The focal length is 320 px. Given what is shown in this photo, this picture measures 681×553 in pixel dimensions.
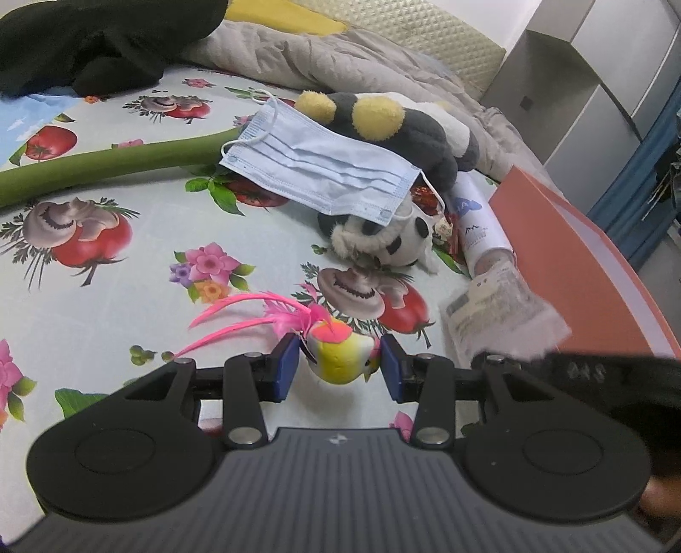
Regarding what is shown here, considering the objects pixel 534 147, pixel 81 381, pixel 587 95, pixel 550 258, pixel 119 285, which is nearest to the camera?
pixel 81 381

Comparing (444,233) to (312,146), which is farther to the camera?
(444,233)

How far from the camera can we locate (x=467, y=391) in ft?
0.31

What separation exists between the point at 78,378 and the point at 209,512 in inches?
5.56

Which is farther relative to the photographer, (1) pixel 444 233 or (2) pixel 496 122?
(2) pixel 496 122

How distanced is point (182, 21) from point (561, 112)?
212.5 cm

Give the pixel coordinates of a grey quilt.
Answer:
[340, 64]

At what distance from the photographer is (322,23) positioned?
52.15 inches

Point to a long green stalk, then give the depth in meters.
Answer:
(106, 163), 0.204 meters

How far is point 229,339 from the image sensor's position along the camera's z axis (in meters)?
0.18

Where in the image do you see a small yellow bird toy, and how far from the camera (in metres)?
(342,355), 0.139 metres

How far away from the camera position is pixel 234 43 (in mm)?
506

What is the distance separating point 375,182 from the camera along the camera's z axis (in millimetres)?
270

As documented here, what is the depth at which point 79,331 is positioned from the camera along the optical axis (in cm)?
13.3

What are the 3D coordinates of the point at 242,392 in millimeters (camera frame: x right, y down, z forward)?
(-26, 34, 78)

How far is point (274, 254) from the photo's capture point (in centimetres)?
24.7

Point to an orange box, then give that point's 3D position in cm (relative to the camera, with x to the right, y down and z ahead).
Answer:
(574, 264), at (24.7, -0.2, 26.9)

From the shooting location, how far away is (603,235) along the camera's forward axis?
472 mm

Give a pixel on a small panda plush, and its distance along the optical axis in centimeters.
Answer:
(383,238), 25.7 centimeters

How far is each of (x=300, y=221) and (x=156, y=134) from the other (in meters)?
0.20

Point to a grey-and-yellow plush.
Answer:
(404,127)

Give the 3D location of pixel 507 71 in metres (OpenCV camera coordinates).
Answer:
(1.110, -1.294, 1.599)

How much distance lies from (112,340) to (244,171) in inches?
7.45
